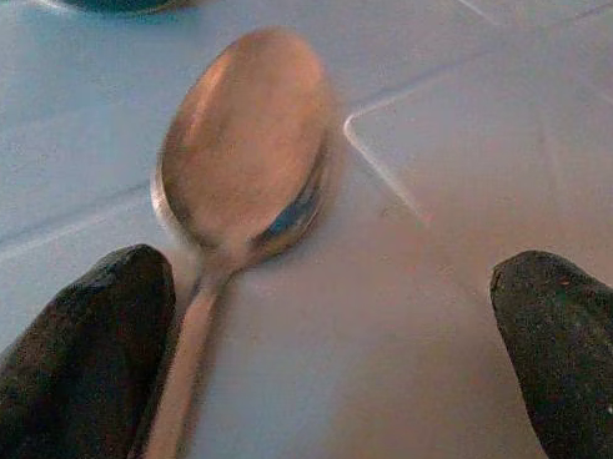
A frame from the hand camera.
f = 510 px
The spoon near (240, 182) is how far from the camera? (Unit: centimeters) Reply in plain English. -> The spoon near (240, 182) sits 11.7cm from the camera.
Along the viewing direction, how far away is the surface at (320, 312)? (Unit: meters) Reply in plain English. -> Along the camera's viewing axis, the surface at (320, 312) is 0.107m out.
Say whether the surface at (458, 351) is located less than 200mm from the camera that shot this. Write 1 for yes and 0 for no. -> 1
